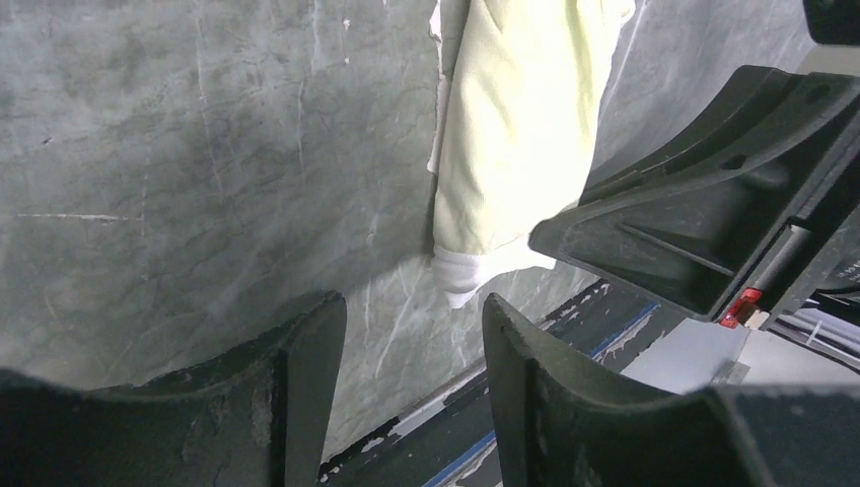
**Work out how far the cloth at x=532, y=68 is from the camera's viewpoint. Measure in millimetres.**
The camera is 139 mm from the cloth.

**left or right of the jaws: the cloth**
Should be right.

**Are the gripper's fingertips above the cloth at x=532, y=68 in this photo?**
No.

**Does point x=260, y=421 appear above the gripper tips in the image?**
No.

